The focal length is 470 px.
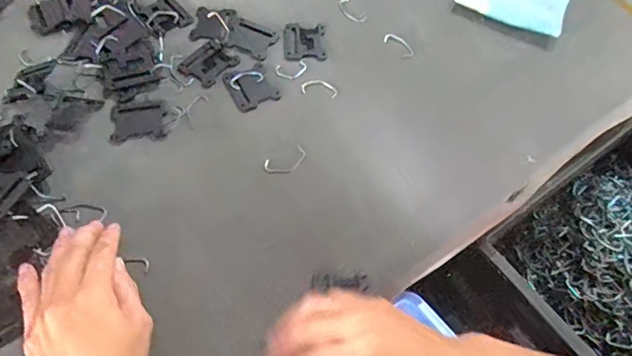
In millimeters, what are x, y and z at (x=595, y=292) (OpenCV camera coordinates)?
(300, 123, 507)

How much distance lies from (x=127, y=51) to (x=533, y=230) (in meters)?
0.499

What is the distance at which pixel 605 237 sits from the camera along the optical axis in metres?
0.511

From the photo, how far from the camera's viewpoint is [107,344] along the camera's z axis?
30.0cm

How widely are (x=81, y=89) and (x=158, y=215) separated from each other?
0.164m

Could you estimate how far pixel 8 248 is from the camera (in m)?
0.357

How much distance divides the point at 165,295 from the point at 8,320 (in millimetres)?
113

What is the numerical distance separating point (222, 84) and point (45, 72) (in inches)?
6.80

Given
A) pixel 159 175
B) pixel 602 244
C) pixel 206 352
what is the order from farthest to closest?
pixel 602 244 > pixel 159 175 > pixel 206 352

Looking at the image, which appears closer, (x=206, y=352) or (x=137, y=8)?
(x=206, y=352)

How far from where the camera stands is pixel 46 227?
1.241 ft

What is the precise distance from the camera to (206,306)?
1.159 feet

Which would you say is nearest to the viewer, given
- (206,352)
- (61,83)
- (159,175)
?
(206,352)

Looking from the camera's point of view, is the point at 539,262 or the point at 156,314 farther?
the point at 539,262

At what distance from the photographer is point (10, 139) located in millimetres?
410

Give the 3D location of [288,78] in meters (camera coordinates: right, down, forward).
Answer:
(-0.028, -0.101, 0.481)

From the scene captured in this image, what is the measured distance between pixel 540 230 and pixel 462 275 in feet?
0.476

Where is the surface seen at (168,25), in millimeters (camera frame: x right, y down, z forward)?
(-159, -163, 507)

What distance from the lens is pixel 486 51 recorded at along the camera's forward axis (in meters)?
0.516

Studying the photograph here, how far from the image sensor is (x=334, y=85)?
48.1 cm

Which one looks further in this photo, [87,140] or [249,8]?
[249,8]

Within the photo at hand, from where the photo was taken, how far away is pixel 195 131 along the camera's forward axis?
1.443 ft

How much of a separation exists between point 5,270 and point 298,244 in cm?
22.0
